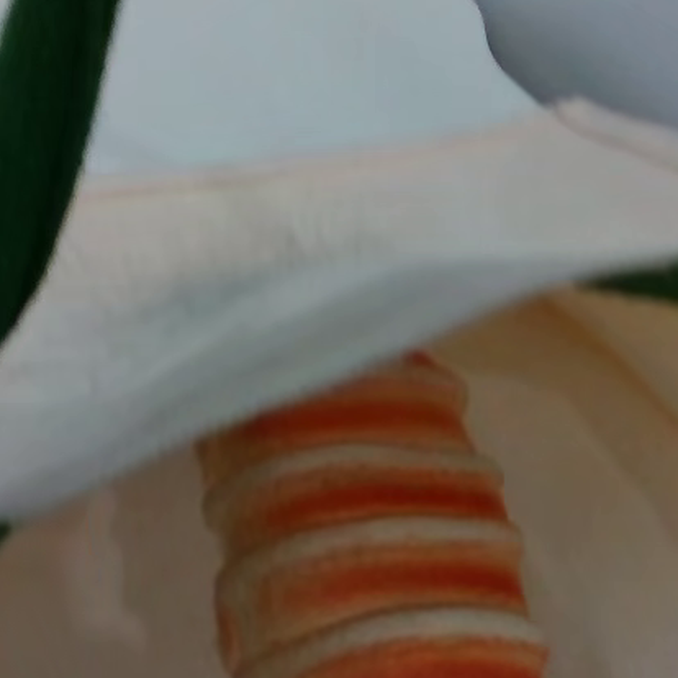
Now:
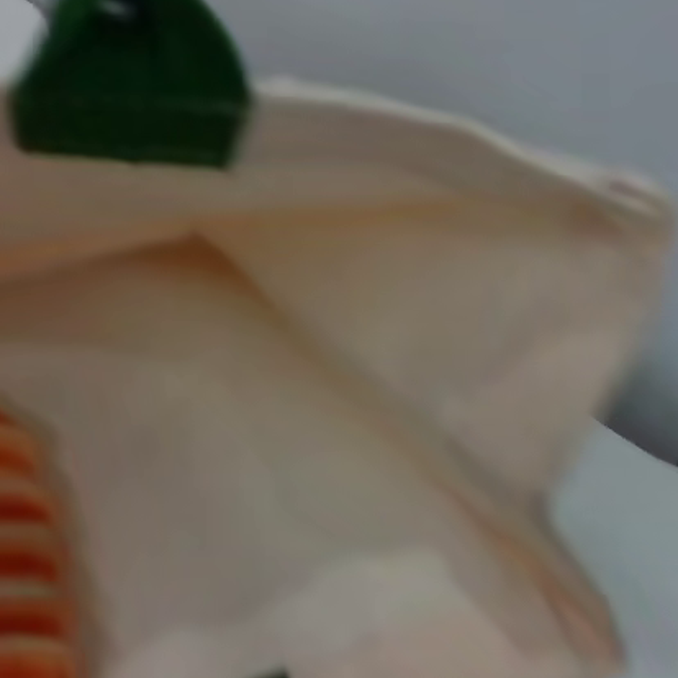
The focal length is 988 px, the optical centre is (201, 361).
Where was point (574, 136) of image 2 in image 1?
out of view
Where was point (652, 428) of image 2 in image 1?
out of view
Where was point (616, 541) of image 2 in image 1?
out of view
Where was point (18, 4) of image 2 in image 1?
out of view
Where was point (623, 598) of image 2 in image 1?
out of view
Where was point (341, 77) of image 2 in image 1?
out of view
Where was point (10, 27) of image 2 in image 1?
[453, 14]
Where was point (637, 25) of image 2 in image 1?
out of view
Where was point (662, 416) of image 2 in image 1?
out of view
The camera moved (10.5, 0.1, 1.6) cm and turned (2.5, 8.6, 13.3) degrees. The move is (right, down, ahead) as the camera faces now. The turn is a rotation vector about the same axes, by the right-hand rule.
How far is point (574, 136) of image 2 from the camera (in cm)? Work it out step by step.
In image 1: out of view, so can't triangulate
Estimated depth ≈ 33.6 cm
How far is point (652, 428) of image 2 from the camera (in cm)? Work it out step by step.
In image 1: out of view, so can't triangulate
Estimated depth ≈ 37.1 cm
